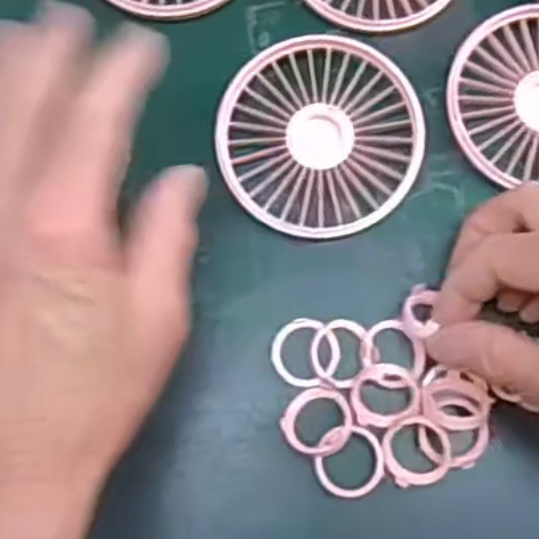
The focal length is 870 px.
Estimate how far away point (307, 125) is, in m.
0.372
